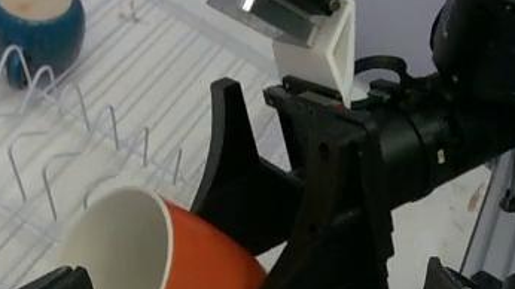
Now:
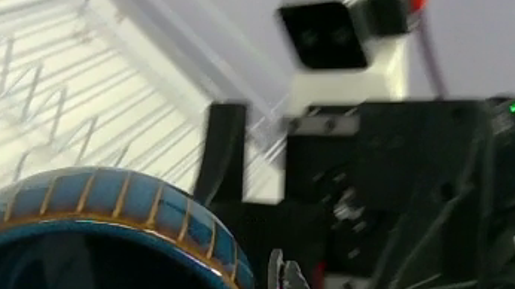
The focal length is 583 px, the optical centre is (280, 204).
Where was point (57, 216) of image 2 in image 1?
moved
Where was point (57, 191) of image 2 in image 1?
moved
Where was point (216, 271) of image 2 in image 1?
moved
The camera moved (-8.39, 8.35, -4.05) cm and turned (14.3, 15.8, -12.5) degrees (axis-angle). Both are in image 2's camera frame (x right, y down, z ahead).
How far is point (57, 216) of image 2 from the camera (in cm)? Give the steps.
Same point in image 1: it moved, so can't triangulate
Estimated depth ≈ 10.9 cm
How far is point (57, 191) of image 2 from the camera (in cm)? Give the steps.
Same point in image 1: it moved, so can't triangulate
Estimated depth ≈ 11.5 cm
